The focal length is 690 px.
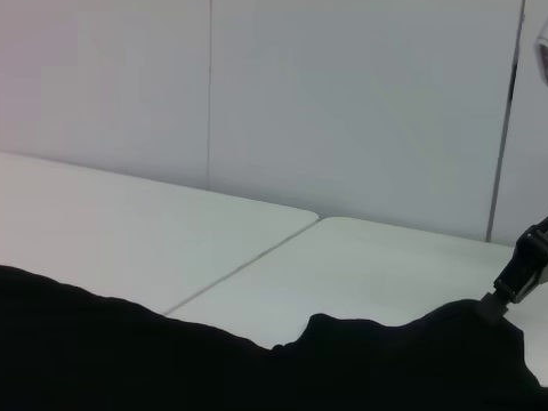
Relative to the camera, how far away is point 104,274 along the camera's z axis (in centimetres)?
64.5

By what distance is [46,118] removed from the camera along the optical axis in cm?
104.6

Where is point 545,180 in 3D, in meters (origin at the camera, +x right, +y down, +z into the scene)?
(0.309, -0.028, 0.791)

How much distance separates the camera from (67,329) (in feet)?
1.721

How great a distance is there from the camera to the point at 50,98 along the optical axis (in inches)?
40.75

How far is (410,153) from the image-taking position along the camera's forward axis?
2.774ft

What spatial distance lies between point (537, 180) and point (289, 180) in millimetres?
307

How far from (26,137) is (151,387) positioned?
72.0 cm

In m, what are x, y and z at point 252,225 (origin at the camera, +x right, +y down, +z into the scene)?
(-0.025, 0.024, 0.825)

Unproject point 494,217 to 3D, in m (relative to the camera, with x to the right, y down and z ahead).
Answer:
(0.262, 0.014, 0.821)

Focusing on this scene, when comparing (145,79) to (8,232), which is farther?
(145,79)

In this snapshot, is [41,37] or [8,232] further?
[41,37]

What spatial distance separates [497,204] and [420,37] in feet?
0.709

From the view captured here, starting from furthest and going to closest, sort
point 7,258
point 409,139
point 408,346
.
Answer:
point 409,139, point 7,258, point 408,346

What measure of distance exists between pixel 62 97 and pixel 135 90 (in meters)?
0.125

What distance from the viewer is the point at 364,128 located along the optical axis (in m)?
0.860

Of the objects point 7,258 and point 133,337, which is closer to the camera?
point 133,337

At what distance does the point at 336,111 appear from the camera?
87.0cm

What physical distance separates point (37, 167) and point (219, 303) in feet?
1.716

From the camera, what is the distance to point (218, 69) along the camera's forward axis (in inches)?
36.25

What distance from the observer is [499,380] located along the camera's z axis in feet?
1.536

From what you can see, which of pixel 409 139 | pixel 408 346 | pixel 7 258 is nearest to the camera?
pixel 408 346

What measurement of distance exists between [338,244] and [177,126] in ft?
1.049
